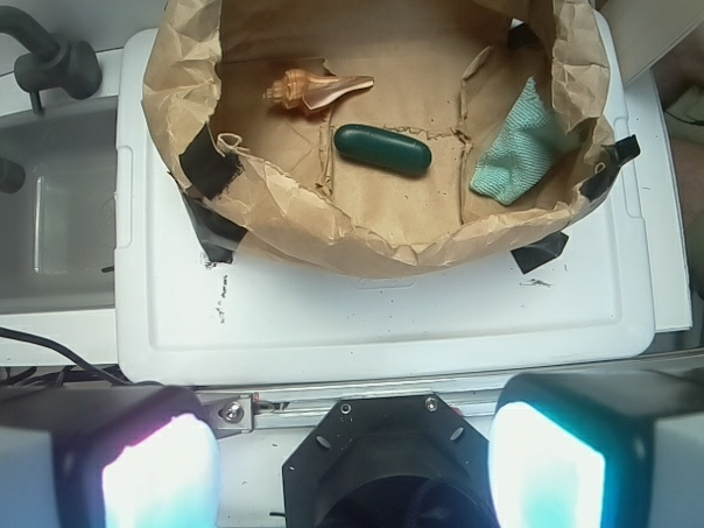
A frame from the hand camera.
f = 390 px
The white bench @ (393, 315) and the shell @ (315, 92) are 7.0 inches apart.
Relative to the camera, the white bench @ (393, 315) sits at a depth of 11.4 inches.
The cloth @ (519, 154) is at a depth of 10.3 inches.
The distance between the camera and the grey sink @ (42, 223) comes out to 13.7 inches.
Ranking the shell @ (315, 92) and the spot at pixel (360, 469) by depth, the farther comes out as the shell @ (315, 92).
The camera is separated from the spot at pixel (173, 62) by 7.9 inches.
